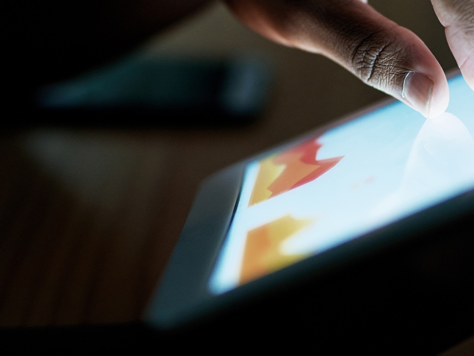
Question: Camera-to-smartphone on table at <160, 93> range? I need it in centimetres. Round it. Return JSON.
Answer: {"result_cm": 40}

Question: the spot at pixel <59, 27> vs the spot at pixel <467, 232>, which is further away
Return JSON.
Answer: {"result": "spot at pixel <59, 27>"}

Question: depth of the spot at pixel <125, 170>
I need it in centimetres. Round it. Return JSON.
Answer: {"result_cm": 37}

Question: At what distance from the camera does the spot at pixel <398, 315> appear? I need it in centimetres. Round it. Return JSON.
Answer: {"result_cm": 22}

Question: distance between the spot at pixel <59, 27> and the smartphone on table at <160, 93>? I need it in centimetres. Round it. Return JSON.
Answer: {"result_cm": 6}

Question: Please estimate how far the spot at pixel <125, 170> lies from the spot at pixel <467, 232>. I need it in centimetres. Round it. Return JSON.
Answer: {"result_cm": 22}

